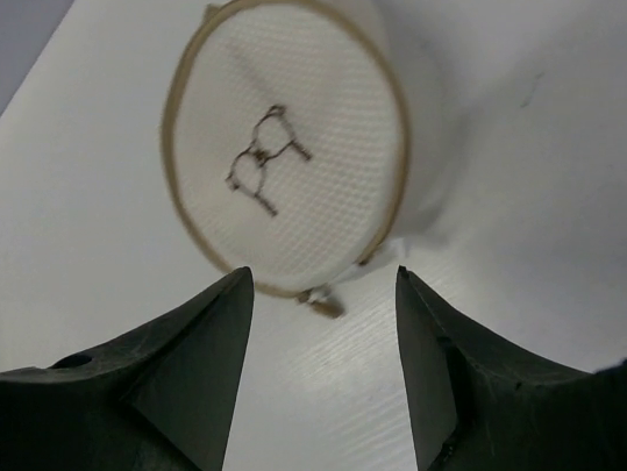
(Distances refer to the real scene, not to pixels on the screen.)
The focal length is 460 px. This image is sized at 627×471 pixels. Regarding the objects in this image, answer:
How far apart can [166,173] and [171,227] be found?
64mm

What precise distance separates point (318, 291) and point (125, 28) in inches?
11.85

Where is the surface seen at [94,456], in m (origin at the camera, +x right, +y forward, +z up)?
(-0.029, 0.062, -0.029)

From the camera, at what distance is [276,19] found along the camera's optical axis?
0.23 m

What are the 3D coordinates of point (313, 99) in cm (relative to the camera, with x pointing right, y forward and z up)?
(0.0, 22.6, 6.7)

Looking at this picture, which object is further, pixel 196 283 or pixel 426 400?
pixel 196 283

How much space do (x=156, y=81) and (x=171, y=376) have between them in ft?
1.13

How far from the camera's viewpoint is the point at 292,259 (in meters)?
0.25

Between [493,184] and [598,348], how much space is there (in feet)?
0.29

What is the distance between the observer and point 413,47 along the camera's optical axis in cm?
24.8

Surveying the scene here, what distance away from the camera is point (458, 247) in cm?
22.9

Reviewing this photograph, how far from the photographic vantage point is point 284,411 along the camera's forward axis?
0.941 feet

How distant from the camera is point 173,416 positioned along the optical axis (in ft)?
0.28

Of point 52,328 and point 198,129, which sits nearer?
point 198,129

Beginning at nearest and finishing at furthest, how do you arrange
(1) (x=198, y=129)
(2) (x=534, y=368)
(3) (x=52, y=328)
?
1. (2) (x=534, y=368)
2. (1) (x=198, y=129)
3. (3) (x=52, y=328)

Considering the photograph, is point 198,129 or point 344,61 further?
point 198,129

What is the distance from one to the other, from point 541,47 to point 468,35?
38mm

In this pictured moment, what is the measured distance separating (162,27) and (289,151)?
217 mm

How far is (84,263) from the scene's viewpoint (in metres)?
0.42

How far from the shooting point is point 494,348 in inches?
3.27

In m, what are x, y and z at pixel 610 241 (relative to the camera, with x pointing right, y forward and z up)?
(0.129, 0.191, -0.003)

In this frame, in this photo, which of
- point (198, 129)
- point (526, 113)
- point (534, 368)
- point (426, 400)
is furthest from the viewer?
point (198, 129)

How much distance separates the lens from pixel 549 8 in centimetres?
20.9
